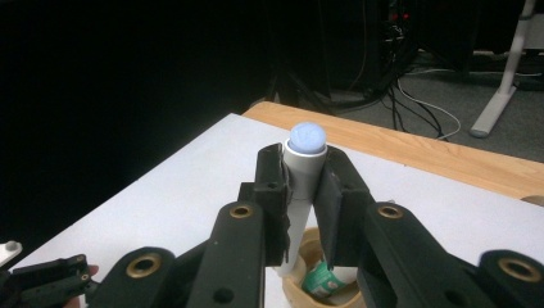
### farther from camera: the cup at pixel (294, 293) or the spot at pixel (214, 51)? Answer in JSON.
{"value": "spot at pixel (214, 51)"}

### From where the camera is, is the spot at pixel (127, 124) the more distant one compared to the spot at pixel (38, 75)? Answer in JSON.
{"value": true}

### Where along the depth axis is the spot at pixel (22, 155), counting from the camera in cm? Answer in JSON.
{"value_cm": 70}

